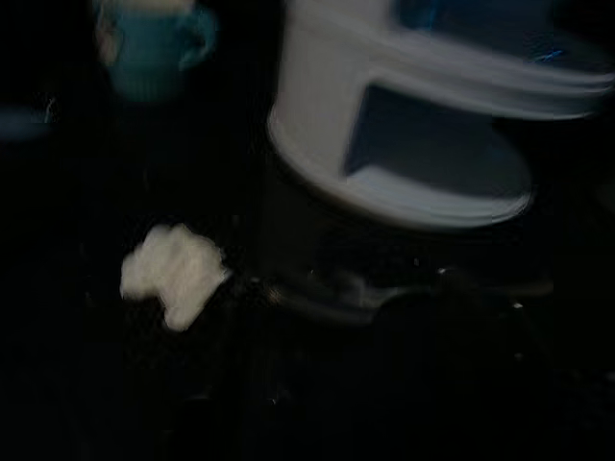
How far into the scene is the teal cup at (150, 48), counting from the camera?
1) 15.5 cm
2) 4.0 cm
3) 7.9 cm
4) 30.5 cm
4)
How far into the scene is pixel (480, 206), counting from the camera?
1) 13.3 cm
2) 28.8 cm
2)
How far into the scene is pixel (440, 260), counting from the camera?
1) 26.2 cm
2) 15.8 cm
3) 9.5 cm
1)
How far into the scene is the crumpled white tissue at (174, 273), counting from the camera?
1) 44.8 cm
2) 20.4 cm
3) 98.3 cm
2)
